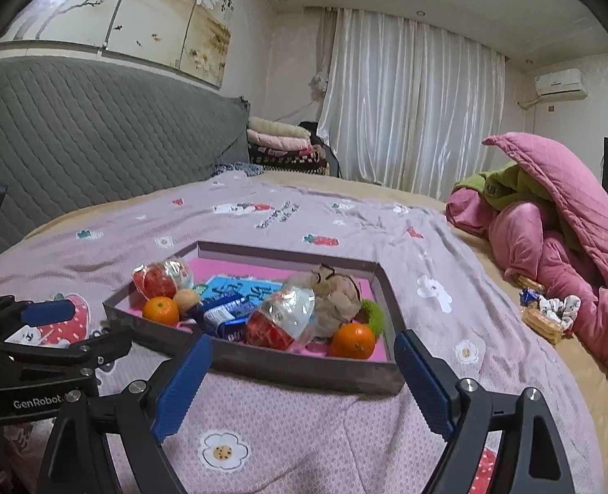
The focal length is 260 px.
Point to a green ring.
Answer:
(372, 315)

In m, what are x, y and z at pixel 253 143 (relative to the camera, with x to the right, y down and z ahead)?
(-0.408, -0.842, 1.906)

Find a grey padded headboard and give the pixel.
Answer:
(80, 139)

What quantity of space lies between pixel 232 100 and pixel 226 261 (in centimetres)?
176.1

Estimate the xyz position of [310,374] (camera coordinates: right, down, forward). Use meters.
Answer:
(0.005, 0.099, 0.181)

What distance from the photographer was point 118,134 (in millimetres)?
682

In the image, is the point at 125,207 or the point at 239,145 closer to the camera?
the point at 125,207

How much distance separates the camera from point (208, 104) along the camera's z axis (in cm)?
127.6

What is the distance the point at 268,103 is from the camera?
260.7 centimetres

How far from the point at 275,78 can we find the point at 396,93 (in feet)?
4.565

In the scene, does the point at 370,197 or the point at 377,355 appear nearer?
the point at 377,355

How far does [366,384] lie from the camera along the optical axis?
18.0 centimetres

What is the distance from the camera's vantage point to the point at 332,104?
247.8cm

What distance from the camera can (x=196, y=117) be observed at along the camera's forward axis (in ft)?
3.851

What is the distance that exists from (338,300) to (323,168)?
6.815ft

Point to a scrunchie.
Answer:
(549,313)

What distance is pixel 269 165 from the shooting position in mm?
1986

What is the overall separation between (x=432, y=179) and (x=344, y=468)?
3.002 meters

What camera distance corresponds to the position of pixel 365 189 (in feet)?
4.394

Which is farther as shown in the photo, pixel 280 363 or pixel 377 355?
pixel 377 355
